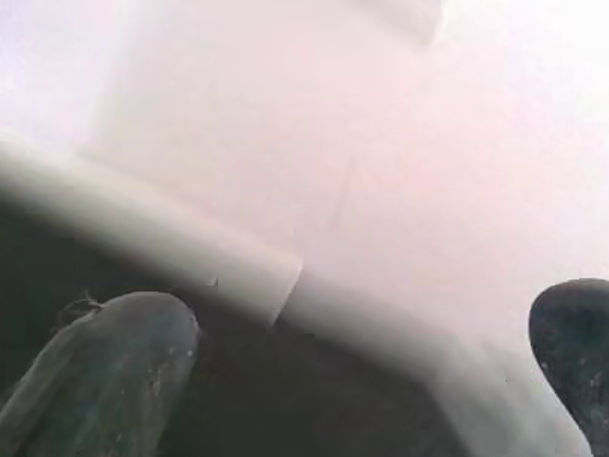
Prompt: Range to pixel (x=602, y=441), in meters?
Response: ~0.081 m

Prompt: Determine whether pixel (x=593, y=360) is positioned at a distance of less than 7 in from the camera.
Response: yes

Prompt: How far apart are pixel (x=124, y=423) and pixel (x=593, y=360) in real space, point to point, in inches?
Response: ~2.5 in

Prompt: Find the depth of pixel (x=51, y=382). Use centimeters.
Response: ~6.6 cm

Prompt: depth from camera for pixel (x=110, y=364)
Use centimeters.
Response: ~7.1 cm

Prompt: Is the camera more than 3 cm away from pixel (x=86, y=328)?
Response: yes

